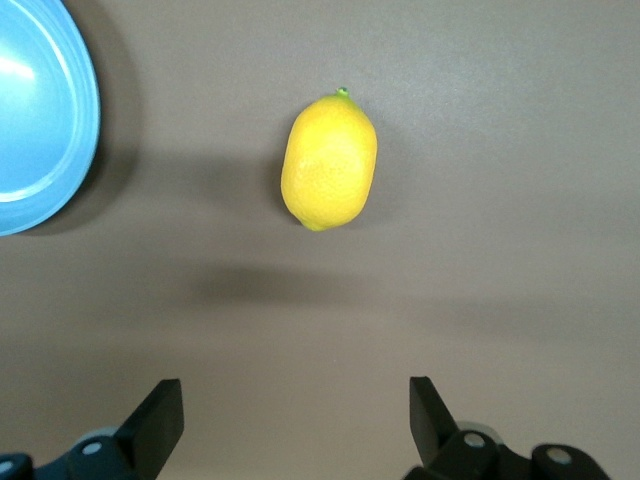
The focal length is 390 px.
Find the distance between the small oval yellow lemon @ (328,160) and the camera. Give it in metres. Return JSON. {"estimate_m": 0.227}
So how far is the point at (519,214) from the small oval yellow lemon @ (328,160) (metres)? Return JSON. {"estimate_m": 0.165}
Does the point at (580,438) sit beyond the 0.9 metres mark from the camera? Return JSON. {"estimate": false}
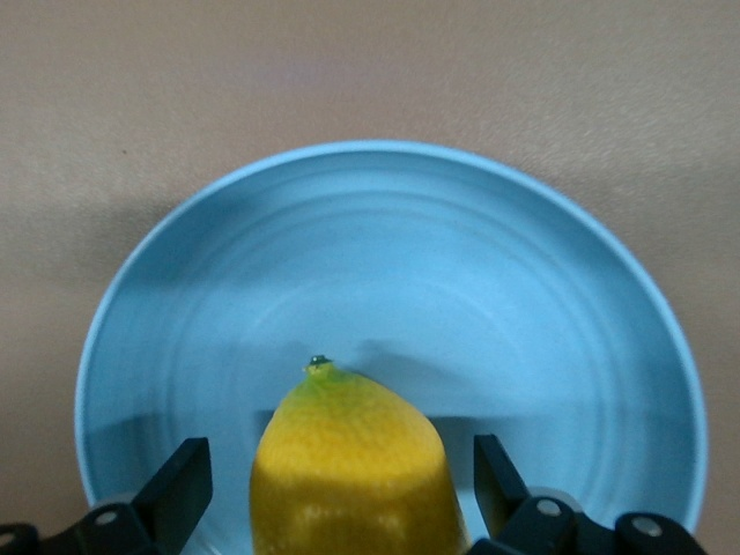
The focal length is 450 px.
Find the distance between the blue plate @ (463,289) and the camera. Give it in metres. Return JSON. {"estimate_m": 0.150}
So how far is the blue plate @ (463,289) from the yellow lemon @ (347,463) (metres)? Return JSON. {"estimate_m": 0.067}
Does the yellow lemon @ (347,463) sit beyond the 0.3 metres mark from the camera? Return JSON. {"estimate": false}
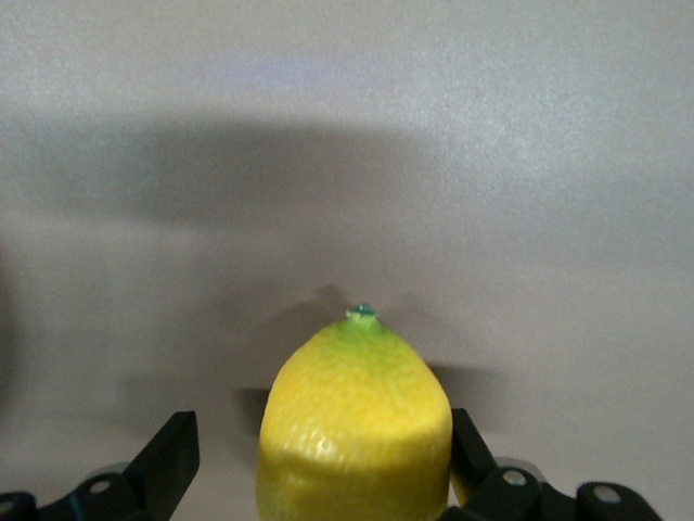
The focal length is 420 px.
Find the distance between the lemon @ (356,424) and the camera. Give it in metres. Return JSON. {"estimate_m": 0.108}
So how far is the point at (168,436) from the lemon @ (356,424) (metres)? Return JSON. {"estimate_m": 0.062}
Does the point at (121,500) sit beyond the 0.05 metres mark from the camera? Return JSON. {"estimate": true}
